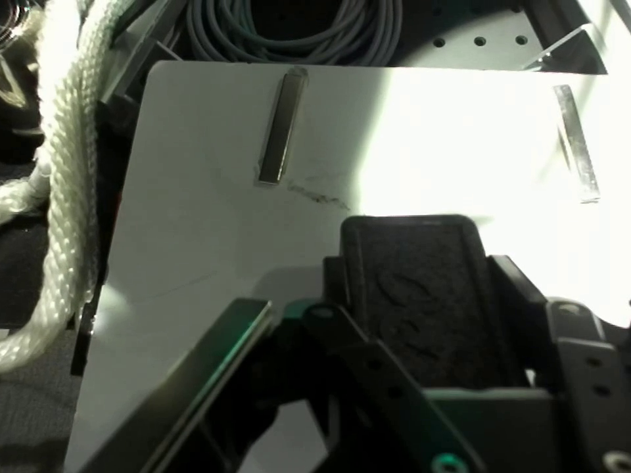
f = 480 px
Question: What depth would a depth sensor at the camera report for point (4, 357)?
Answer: ~0.253 m

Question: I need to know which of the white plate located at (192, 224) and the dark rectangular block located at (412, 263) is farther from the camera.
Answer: the white plate

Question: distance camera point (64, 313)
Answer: ~0.251 m

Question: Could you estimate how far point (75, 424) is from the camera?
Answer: ~0.205 m

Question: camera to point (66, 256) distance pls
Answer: ~0.243 m

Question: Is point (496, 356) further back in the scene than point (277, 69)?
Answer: no

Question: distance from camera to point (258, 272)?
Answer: ~0.215 m

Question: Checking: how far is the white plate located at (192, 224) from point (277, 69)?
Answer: ~0.091 m

